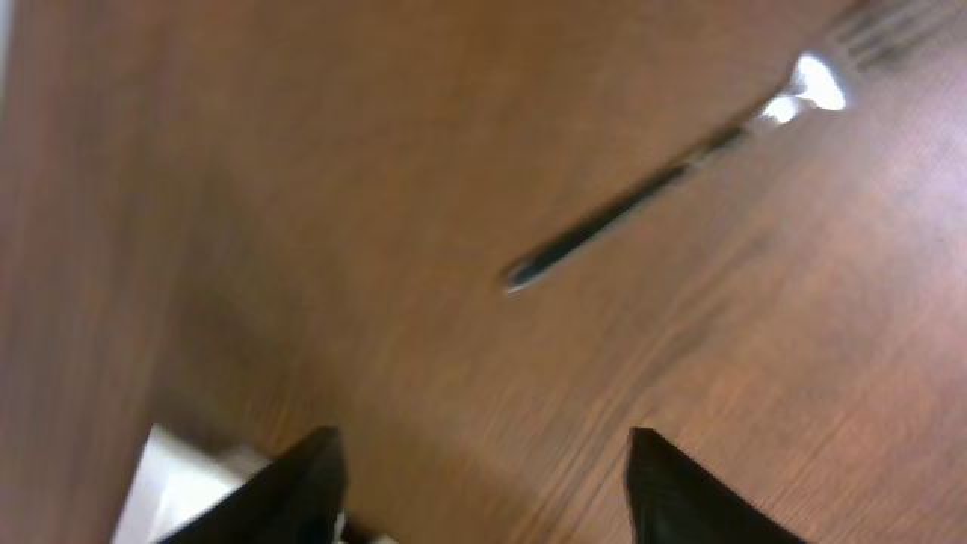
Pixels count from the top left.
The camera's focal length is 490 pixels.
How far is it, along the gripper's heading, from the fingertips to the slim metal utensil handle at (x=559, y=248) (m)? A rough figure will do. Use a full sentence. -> For the fingertips to be even with the slim metal utensil handle at (x=559, y=248), the arm must advance 0.15 meters.
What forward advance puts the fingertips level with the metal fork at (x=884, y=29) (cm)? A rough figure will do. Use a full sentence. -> To be level with the metal fork at (x=884, y=29), the gripper must still advance 14 centimeters.
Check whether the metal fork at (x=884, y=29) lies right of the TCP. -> Yep
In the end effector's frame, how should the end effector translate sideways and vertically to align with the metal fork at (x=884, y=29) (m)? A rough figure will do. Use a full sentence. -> The alignment correction needed for the metal fork at (x=884, y=29) in gripper coordinates is 0.16 meters to the right and 0.08 meters up.
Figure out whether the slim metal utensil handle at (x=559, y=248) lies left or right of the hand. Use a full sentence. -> Relative to the end effector, the slim metal utensil handle at (x=559, y=248) falls on the right.
